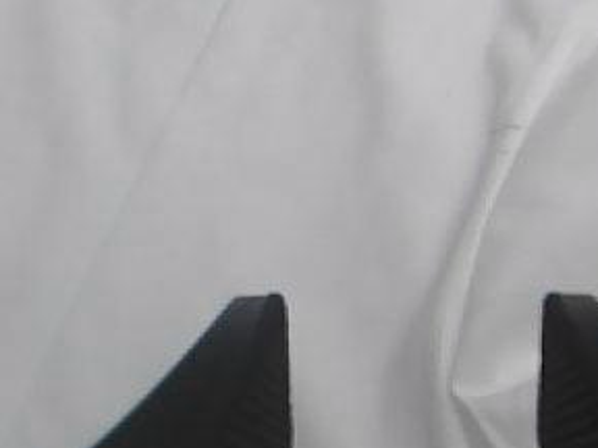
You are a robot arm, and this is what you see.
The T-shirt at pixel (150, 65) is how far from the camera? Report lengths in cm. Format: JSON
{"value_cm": 33.2}
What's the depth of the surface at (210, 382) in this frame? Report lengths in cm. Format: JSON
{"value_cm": 10.0}
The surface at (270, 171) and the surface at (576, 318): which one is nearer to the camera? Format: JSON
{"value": "surface at (576, 318)"}
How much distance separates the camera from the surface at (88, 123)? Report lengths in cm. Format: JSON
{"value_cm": 33.1}
